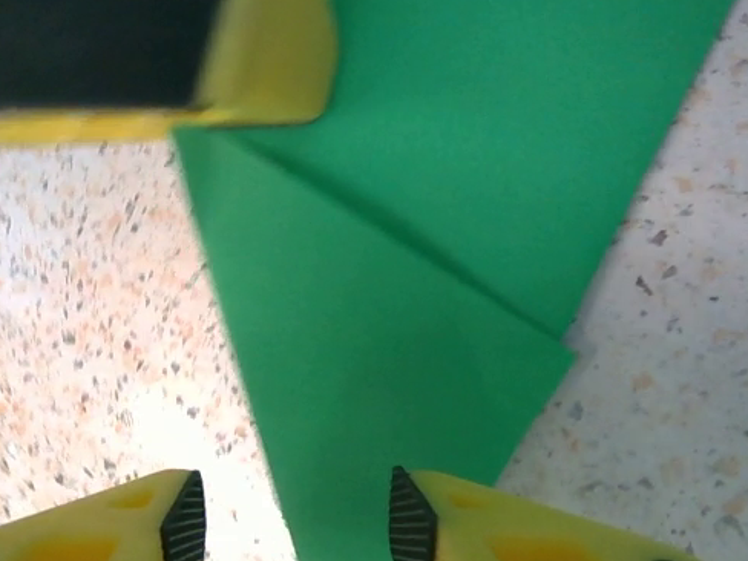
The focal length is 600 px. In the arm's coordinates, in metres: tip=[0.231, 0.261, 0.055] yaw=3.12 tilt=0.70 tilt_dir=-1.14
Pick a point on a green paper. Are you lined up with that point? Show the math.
Green paper: pixel (526, 42)
Going straight down, the gripper lands at: (369, 458)
Gap right in the image ≈ 0.039 m
Gap up in the image ≈ 0.089 m
Image right, in the arm's axes = (cos(yaw), sin(yaw)) = (cos(3.12), sin(3.12)) = (-1.000, 0.022)
Image up, in the arm's axes = (-sin(yaw), cos(yaw)) = (-0.022, -1.000)
Move = gap right × image right + gap up × image up = 0.039 × (-1.000, 0.022) + 0.089 × (-0.022, -1.000) = (-0.041, -0.088) m
Goal = tip + move = (0.231, 0.261) + (-0.041, -0.088) = (0.190, 0.173) m
Length of the move = √((-0.041)² + (-0.088)²) = 0.097 m
Lined up (within 0.02 m)? 0.097 ≥ 0.02, so no
